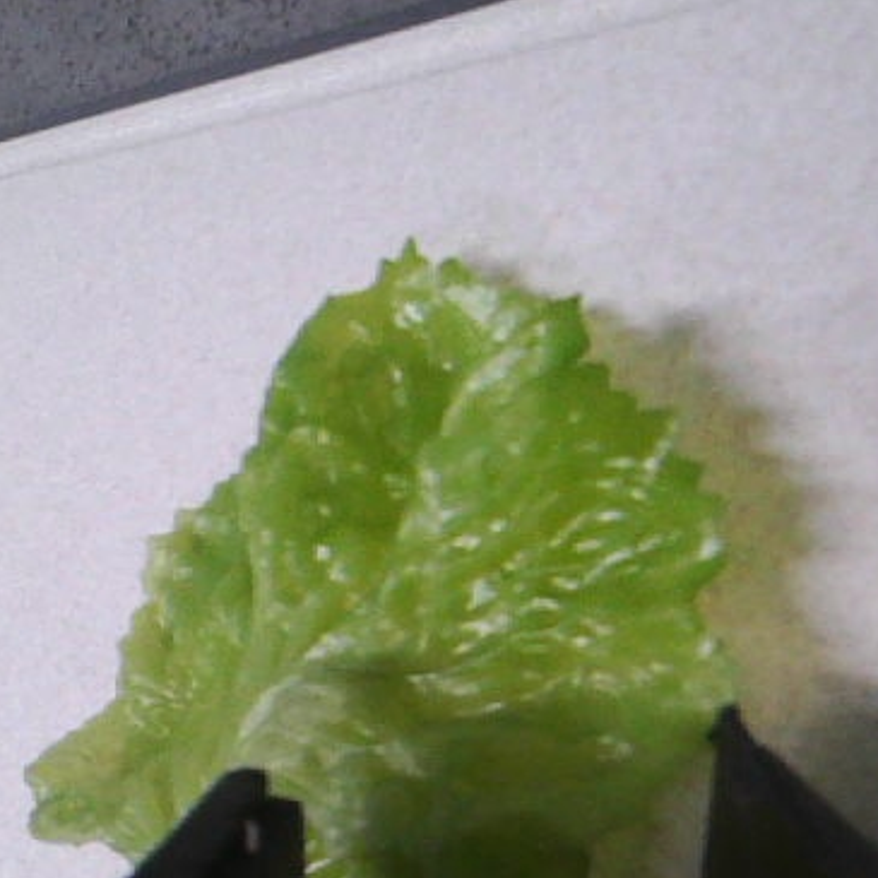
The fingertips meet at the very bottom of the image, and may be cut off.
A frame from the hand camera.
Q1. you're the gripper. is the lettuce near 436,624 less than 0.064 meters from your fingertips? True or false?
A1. true

